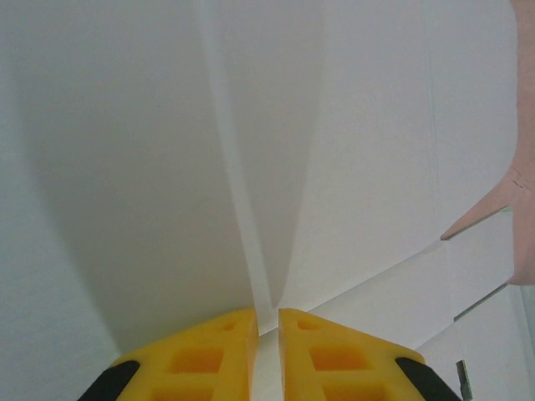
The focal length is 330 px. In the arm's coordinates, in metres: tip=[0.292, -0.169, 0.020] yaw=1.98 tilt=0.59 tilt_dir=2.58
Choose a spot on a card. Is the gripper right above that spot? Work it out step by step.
Card: at (126, 167)
Spot straight below the gripper: (260, 320)
Error right in the picture ≈ -0.034 m
Error up in the picture ≈ 0.045 m
Picture right, in the arm's axes = (cos(yaw), sin(yaw)) = (cos(1.98), sin(1.98)) = (-0.398, 0.917)
Picture up, in the arm's axes = (-sin(yaw), cos(yaw)) = (-0.917, -0.398)
Move = error right · picture right + error up · picture up = -0.034 · (-0.398, 0.917) + 0.045 · (-0.917, -0.398) = (-0.028, -0.049) m
Goal = tip + move = (0.292, -0.169) + (-0.028, -0.049) = (0.264, -0.218) m
Distance to move = √((-0.028)² + (-0.049)²) = 0.056 m
Lined up (within 0.02 m)? 0.056 ≥ 0.02, so no
